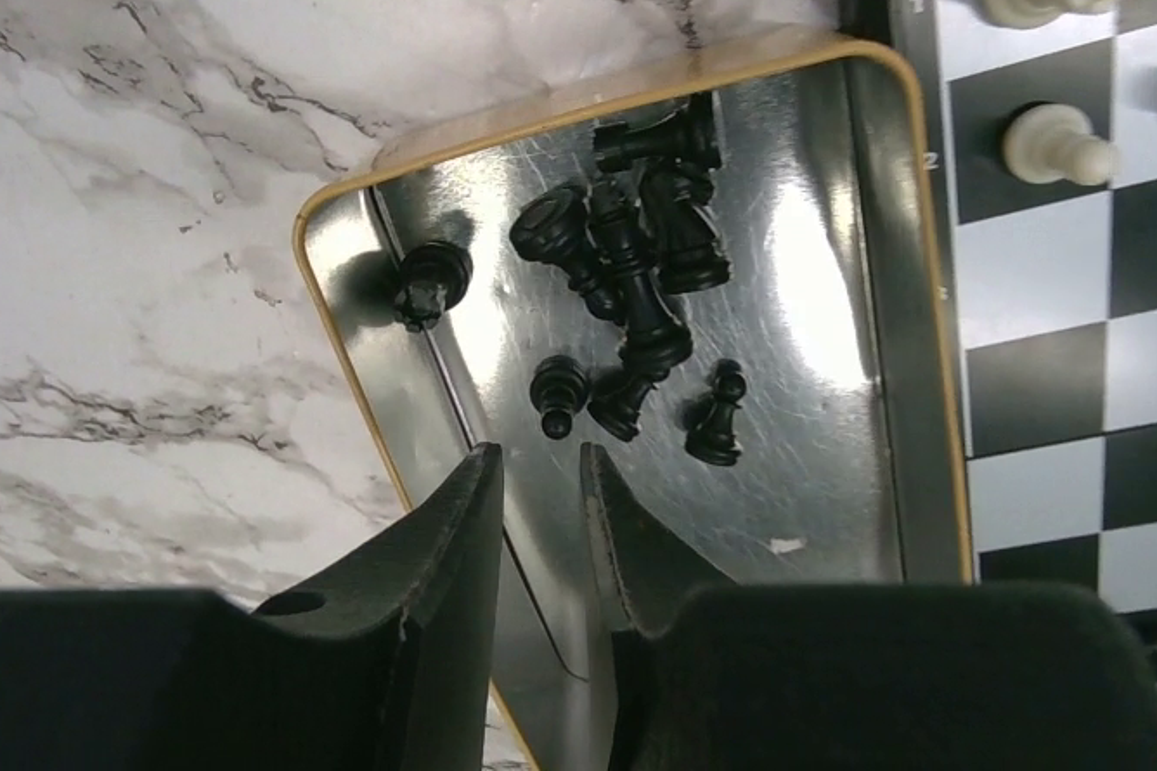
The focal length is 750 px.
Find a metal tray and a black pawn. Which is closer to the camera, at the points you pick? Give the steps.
Metal tray: pixel (837, 506), depth ≈ 21.8 cm
Black pawn: pixel (562, 385), depth ≈ 19.8 cm
Comparison: 19.8 < 21.8
Closer to the camera: black pawn
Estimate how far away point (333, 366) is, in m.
0.212
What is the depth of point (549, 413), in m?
0.190
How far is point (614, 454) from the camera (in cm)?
21.5
